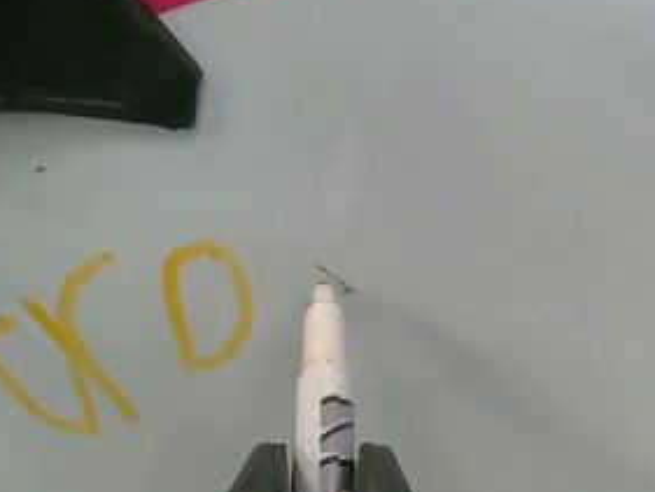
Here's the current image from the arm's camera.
Query: I'd like the distance from the camera to the surface at (518,204).
Options: 344 mm | 186 mm
Result: 186 mm
Query: whether the surface at (385,47) is farther from the viewer than the surface at (66,413)
Options: No | Yes
Result: No
Query: Is the surface at (548,17) at less than 400 mm from the camera?
Options: No | Yes
Result: Yes
Query: Along the viewing direction, how far away is the surface at (245,152)?
Options: 184 mm | 99 mm
Result: 184 mm
Query: How far is the surface at (120,120) away from the surface at (245,152)?
Options: 246 mm | 25 mm | 114 mm | 53 mm
Result: 25 mm
Query: what depth is the surface at (120,120) at
Options: 87 mm | 175 mm
Result: 175 mm
Query: I want to know how far the surface at (173,225) is from the camera.
Options: 120 mm | 75 mm | 192 mm
Result: 192 mm
Query: Please give distance of the surface at (173,225) from the surface at (548,17).
Options: 84 mm | 151 mm
Result: 84 mm
